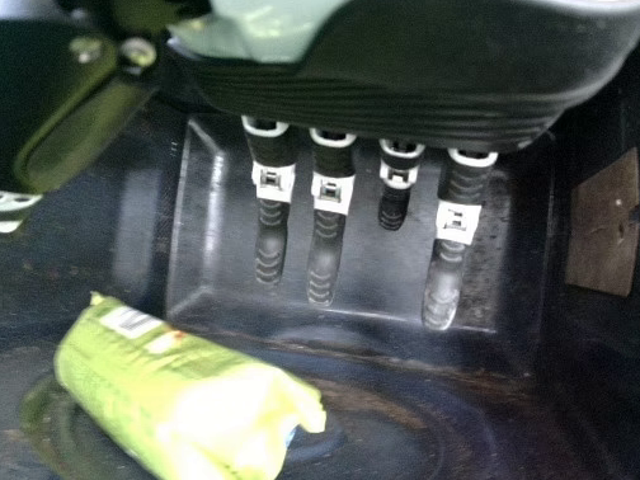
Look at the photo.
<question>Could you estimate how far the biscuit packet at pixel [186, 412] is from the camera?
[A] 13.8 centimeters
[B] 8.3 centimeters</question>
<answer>[A] 13.8 centimeters</answer>
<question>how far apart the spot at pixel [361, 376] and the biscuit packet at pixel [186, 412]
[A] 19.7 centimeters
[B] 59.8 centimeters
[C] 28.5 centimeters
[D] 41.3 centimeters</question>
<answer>[A] 19.7 centimeters</answer>
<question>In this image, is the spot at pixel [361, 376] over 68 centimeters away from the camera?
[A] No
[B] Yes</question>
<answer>[A] No</answer>
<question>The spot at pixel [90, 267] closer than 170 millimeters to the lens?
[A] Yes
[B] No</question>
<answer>[B] No</answer>
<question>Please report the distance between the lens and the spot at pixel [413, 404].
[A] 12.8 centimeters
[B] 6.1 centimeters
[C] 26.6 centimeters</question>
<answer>[C] 26.6 centimeters</answer>
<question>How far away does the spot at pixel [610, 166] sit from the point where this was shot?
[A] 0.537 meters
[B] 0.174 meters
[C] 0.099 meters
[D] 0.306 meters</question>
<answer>[B] 0.174 meters</answer>
